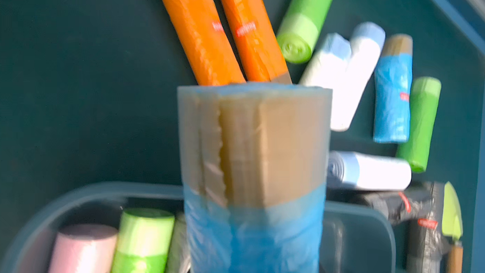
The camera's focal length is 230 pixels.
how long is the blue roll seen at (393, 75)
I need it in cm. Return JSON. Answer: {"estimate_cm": 15.0}
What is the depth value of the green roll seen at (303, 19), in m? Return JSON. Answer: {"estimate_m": 0.260}
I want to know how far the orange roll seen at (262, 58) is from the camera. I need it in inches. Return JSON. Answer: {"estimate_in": 9.3}
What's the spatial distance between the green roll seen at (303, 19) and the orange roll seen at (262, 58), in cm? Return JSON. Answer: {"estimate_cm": 7.2}
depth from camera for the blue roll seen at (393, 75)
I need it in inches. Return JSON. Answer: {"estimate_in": 13.0}
